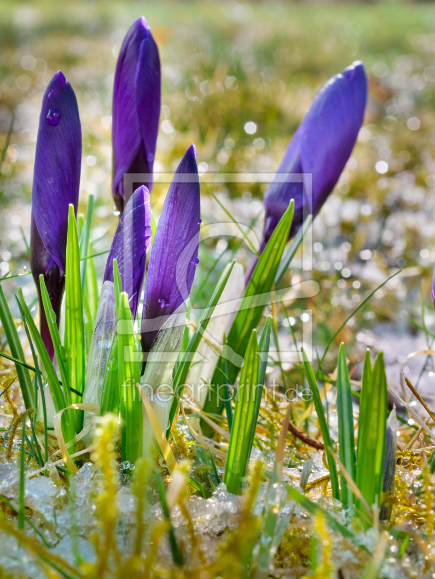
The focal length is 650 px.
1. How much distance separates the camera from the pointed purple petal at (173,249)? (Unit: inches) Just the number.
5.5
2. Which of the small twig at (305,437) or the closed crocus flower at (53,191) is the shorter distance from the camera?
closed crocus flower
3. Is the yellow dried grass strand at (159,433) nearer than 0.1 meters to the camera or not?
No
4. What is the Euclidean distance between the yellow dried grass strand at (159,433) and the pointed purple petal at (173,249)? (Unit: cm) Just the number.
4.2
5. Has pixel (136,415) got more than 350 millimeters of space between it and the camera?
No
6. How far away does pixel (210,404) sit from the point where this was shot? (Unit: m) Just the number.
0.181
